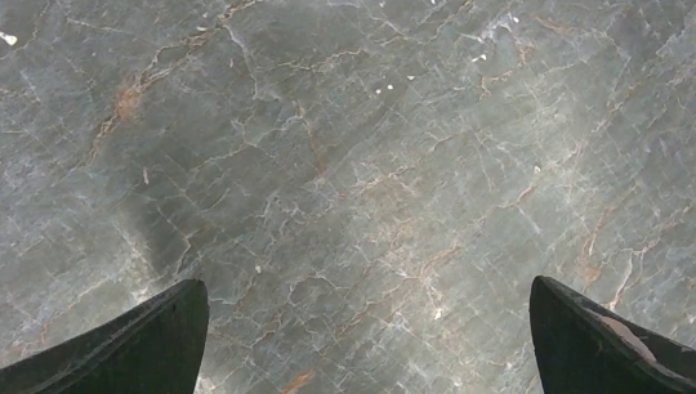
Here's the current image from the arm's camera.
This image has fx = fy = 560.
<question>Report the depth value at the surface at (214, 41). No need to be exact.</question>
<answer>11 inches.</answer>
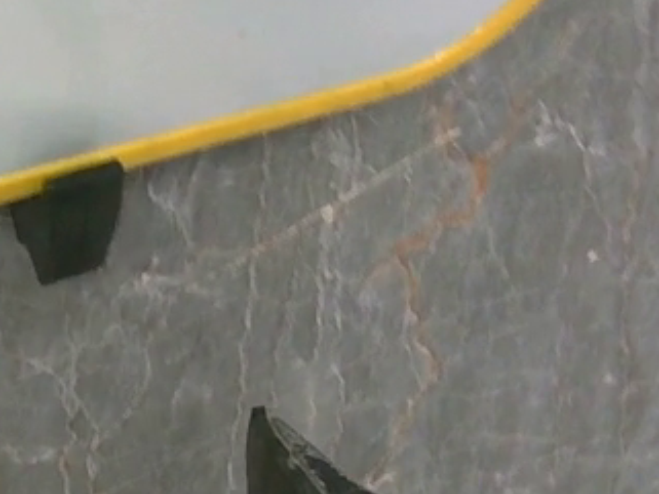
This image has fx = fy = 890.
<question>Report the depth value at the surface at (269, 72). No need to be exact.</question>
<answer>6 inches.</answer>
